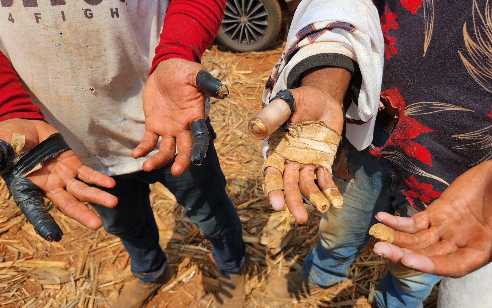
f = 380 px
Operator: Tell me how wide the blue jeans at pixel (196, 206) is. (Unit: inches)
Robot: 15.4 in wide.
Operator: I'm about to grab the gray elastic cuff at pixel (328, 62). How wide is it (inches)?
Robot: I'd put it at 4.0 in.
